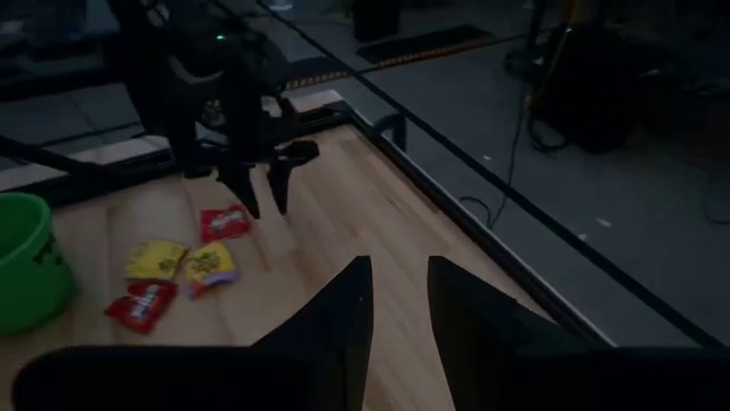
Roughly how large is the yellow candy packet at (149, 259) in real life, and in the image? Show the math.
Real size ≈ 7.5 cm
Edge pixels: (129, 259), (180, 259)
Apparent size = 180 - 129 = 51 px
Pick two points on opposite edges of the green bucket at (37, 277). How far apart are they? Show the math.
Real size ≈ 16.8 cm
Edge pixels: (37, 196), (37, 324)
Apparent size = 324 - 196 = 128 px
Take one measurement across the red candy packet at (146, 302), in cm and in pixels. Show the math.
Real size ≈ 5.8 cm
Edge pixels: (128, 290), (161, 313)
Apparent size = sqrt((161 - 128)^2 + (313 - 290)^2) = 40 px
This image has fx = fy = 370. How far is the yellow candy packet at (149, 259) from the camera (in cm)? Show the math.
Depth = focal length * real size / apparent size = 370 * 7.5 / 51 = 54.4 cm
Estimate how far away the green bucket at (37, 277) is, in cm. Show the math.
Depth = focal length * real size / apparent size = 370 * 16.8 / 128 = 48.6 cm
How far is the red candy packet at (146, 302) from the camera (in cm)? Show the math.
Depth = focal length * real size / apparent size = 370 * 5.8 / 40 = 53.6 cm
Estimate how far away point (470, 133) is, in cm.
245.2
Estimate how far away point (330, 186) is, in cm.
70.9
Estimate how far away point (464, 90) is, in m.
2.912
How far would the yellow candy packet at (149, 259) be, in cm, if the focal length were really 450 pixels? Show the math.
Depth = focal length * real size / apparent size = 450 * 7.5 / 51 = 66.2 cm
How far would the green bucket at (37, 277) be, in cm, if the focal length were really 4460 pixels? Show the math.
Depth = focal length * real size / apparent size = 4460 * 16.8 / 128 = 585.4 cm
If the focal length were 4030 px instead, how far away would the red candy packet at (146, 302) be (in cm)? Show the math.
Depth = focal length * real size / apparent size = 4030 * 5.8 / 40 = 584.4 cm
